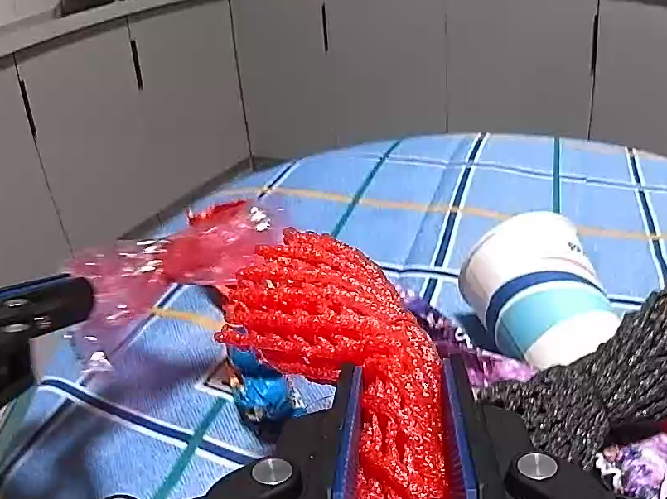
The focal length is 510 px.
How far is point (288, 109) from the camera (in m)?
1.746
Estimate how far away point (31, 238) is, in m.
1.153
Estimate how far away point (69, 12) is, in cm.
137.2
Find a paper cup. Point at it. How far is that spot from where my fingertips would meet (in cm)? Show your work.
Where the fingertips would meet: pixel (399, 387), depth ≈ 12.9 cm
Paper cup: pixel (528, 280), depth ≈ 23.3 cm
Forward = object depth - fingertip depth = 23.3 - 12.9 = 10.4 cm
Right of the fingertips ≈ 6.1 cm
Down from the fingertips ≈ -2.1 cm
Straight-line distance = √(forward² + right² + down²) = √(10.4² + 6.1² + (-2.1)²) = 12.2 cm
